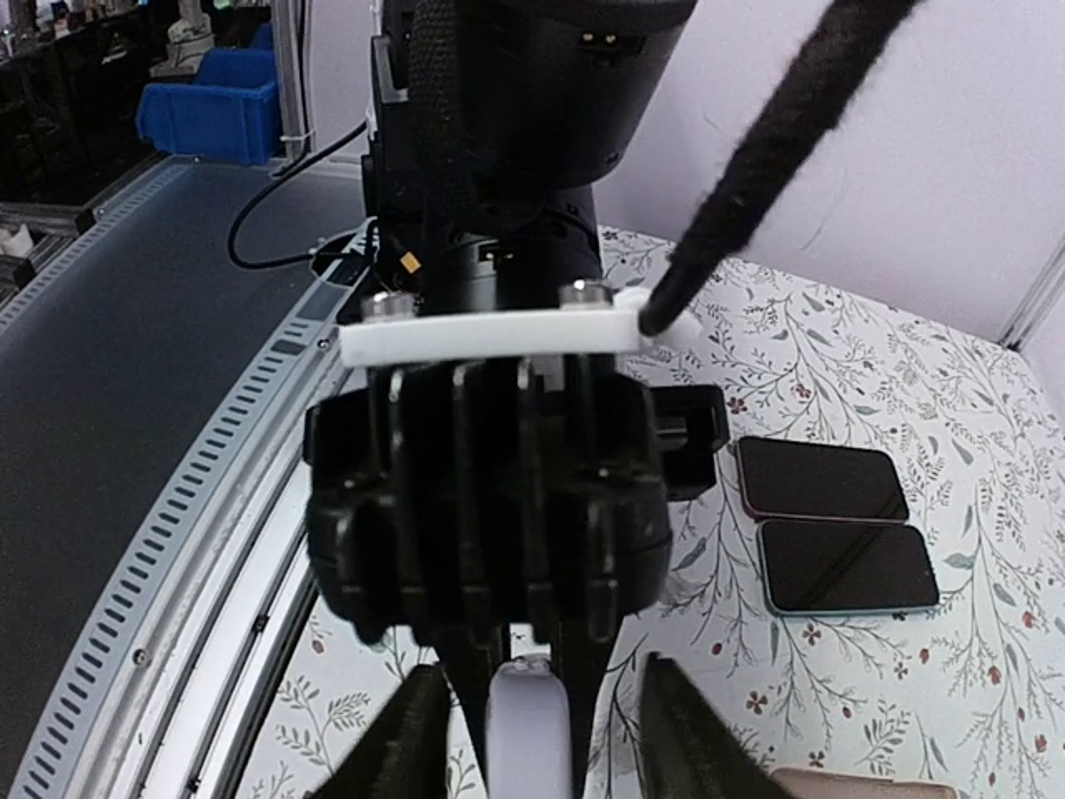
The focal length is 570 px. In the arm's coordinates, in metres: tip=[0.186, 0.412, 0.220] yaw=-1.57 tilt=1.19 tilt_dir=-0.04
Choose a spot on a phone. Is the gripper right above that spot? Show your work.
Phone: pixel (822, 566)
Spot straight below the gripper: (497, 776)
Offset right in the picture ≈ 0.214 m
Offset up in the picture ≈ 0.120 m
Picture right, in the arm's axes = (cos(yaw), sin(yaw)) = (cos(-1.57), sin(-1.57)) = (0.001, -1.000)
Picture up, in the arm's axes = (-sin(yaw), cos(yaw)) = (1.000, 0.001)
Move = offset right * picture right + offset up * picture up = 0.214 * (0.001, -1.000) + 0.120 * (1.000, 0.001) = (0.120, -0.214) m
Goal = tip + move = (0.186, 0.412) + (0.120, -0.214) = (0.306, 0.198) m
Distance to move = sqrt(0.120^2 + (-0.214)^2) = 0.245 m
Lined up (within 0.02 m)? 0.245 >= 0.02, so no
